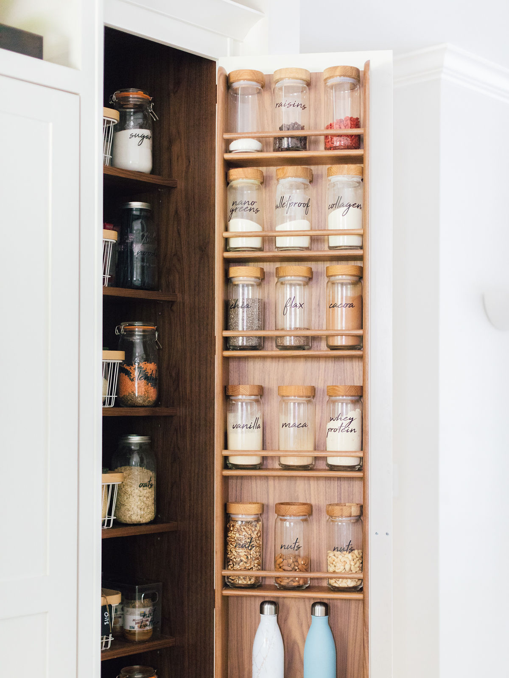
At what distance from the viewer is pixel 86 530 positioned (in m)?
1.60

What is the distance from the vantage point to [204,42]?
200 centimetres

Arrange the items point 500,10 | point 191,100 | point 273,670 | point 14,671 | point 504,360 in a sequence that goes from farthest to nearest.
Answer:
point 504,360
point 500,10
point 191,100
point 273,670
point 14,671

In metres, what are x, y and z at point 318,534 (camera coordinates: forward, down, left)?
(1.87, 0.49, -0.16)

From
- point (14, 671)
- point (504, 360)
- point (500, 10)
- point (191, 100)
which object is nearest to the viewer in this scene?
point (14, 671)

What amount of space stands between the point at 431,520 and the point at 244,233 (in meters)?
1.64

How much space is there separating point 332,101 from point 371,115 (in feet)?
0.36

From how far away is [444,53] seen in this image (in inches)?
111

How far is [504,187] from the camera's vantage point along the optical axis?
3.18 m

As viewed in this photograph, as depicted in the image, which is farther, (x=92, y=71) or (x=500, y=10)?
(x=500, y=10)

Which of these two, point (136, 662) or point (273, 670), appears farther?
point (136, 662)

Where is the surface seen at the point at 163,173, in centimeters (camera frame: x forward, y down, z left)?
(219, -49, 27)

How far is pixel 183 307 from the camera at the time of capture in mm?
2123

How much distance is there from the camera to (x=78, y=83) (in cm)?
161

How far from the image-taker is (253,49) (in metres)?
2.05

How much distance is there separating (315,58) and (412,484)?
1780mm

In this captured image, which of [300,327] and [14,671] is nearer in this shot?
[14,671]

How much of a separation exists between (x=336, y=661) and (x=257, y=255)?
102cm

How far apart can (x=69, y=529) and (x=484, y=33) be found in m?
2.29

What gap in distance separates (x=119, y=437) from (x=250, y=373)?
1.41 ft

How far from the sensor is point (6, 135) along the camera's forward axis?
149 cm

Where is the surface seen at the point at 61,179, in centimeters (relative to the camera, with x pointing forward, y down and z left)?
(158, -34, 41)

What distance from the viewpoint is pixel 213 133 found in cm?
207
